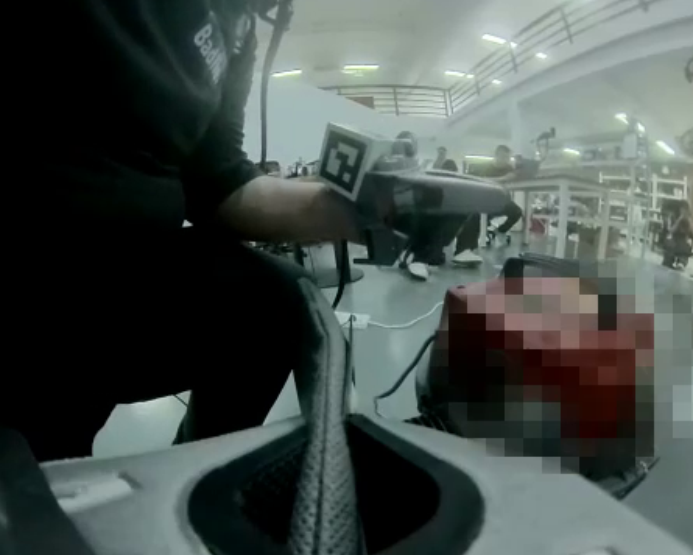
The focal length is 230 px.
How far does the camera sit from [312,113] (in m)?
3.476

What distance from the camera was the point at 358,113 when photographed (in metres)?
3.878

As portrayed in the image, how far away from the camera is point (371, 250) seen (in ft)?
0.932

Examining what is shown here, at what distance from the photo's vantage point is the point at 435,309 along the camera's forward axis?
1151 mm

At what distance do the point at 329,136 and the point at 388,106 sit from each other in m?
6.882

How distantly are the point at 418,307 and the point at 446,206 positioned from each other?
105.5 centimetres

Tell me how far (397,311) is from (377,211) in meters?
1.006

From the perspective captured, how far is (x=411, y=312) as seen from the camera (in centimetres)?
115.0

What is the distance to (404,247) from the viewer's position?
0.284m

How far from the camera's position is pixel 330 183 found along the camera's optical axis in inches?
10.04

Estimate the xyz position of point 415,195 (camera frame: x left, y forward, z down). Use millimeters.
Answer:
(-66, 217, -79)

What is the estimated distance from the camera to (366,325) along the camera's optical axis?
1.064 meters

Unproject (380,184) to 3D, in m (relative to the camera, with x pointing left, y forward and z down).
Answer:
(-0.034, 0.227, -0.093)

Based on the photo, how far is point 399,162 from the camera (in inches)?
9.43

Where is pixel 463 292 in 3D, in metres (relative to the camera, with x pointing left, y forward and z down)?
(-0.129, 0.243, 0.015)
